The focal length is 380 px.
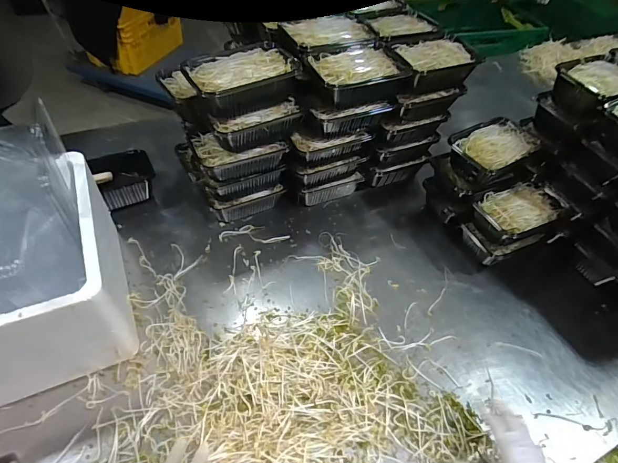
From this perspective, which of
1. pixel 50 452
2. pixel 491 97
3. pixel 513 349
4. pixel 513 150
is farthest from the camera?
pixel 491 97

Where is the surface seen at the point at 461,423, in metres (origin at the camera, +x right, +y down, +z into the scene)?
(0.239, 0.301, 0.597)

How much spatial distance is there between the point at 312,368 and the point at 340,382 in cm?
5.1

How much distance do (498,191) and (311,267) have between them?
1.351ft

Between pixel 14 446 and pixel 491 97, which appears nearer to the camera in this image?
pixel 14 446

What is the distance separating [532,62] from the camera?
1417 mm

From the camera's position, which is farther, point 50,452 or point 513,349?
point 513,349

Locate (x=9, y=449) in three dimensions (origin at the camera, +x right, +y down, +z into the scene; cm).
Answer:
(-42.6, 31.0, 54.2)

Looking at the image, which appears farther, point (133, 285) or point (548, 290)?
point (548, 290)

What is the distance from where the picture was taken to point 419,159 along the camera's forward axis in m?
0.941

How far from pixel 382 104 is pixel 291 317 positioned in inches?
17.46

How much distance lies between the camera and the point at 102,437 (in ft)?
1.812

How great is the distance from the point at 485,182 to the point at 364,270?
294 mm

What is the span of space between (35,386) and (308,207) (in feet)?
1.946

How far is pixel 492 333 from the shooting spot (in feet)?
2.317

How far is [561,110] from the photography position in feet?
2.457

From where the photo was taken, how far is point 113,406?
0.576m

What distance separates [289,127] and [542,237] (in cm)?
58.5

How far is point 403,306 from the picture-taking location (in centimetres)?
73.2

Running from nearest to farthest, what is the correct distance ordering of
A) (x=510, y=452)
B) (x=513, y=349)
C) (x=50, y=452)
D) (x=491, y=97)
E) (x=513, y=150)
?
(x=510, y=452), (x=50, y=452), (x=513, y=349), (x=513, y=150), (x=491, y=97)

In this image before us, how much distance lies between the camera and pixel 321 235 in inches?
32.95

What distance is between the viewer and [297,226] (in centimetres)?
84.9

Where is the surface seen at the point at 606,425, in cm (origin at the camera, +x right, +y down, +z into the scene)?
(47.7, 31.2, 61.2)
